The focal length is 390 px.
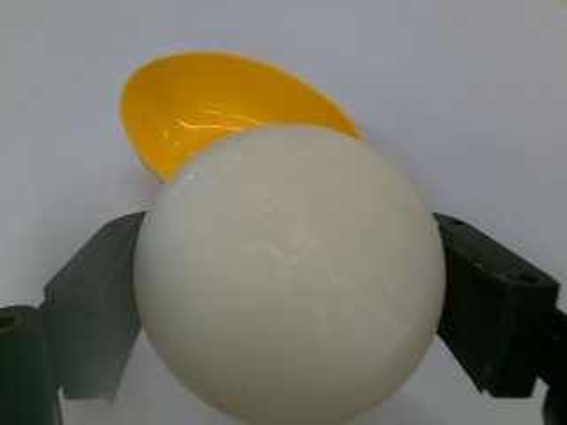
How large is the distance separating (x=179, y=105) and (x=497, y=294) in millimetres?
168

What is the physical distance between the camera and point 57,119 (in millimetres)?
247

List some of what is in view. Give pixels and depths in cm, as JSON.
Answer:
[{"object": "ball", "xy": [289, 280], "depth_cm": 6.9}, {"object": "bowl", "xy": [215, 107], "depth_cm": 19.8}]

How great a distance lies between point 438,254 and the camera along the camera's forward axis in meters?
0.08

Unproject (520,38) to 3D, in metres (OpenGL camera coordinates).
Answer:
(0.151, 0.112, -0.260)

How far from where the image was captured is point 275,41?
271mm

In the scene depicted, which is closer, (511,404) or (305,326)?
(305,326)

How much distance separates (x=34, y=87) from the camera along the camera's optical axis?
10.30 inches

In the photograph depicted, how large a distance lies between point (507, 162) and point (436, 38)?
102 mm

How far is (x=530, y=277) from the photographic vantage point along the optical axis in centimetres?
7.3

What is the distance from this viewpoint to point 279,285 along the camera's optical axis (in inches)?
2.69

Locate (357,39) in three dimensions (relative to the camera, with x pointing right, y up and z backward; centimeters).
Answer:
(4.9, 11.8, -26.8)

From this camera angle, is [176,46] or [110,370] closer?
[110,370]

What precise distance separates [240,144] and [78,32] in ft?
0.95

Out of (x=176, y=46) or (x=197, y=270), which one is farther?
(x=176, y=46)

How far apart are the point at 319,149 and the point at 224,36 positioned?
0.23m

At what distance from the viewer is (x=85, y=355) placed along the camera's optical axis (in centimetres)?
6.5

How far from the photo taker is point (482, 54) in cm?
25.6
